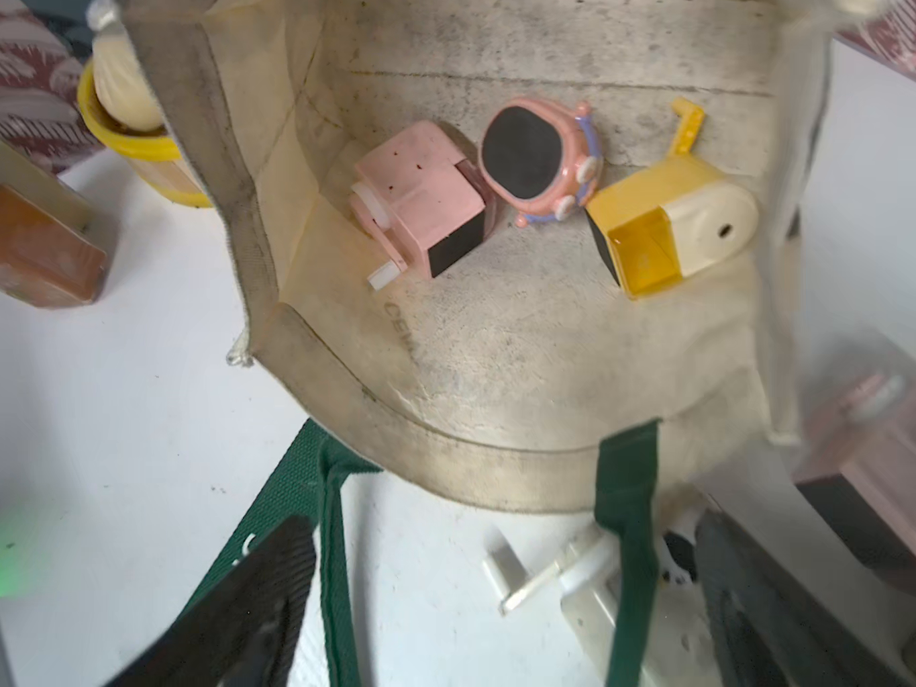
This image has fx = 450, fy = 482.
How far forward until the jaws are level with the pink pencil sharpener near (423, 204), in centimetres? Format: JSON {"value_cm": 20.3}
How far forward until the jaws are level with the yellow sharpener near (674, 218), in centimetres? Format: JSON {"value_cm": 18.0}
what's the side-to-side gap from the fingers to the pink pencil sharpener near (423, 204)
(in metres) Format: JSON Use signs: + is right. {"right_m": -0.053}
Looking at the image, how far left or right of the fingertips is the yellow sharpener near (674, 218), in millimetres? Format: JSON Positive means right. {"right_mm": 92}
